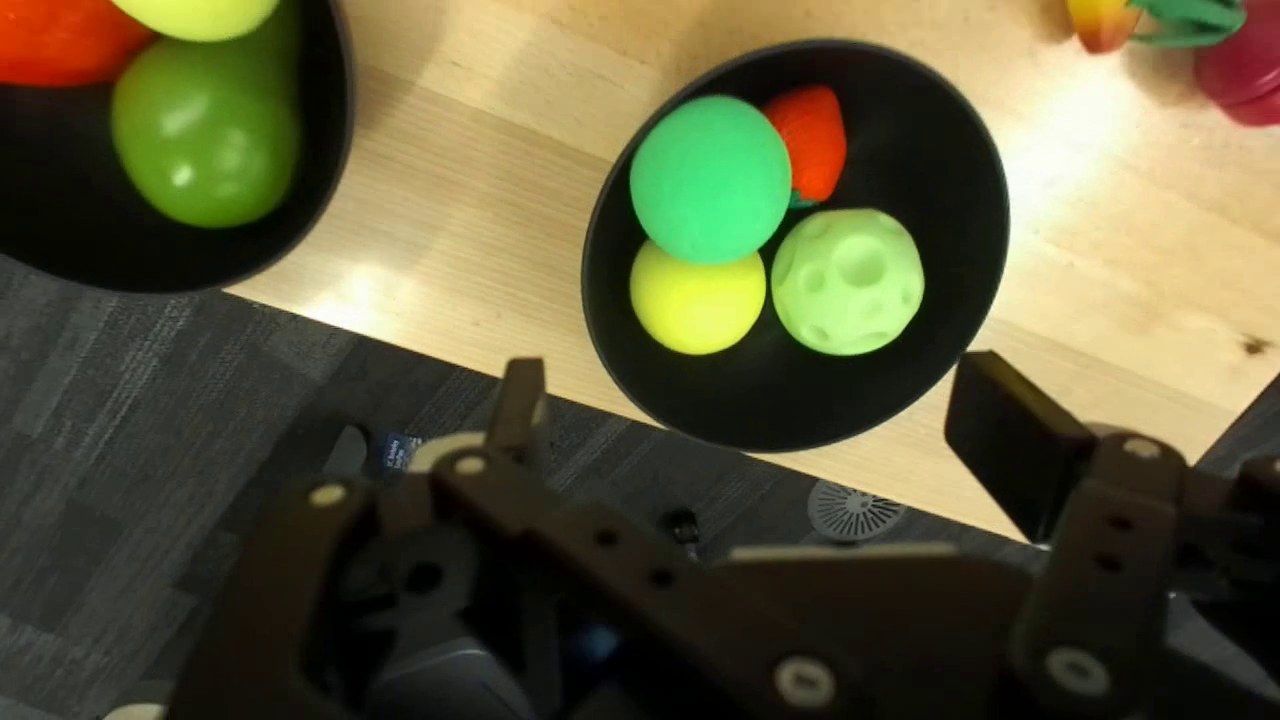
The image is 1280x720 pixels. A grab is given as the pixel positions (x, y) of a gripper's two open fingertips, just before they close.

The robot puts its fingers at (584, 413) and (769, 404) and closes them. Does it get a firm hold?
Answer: No

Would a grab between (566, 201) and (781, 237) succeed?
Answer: Yes

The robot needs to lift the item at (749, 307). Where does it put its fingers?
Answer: [[567, 226], [786, 226]]

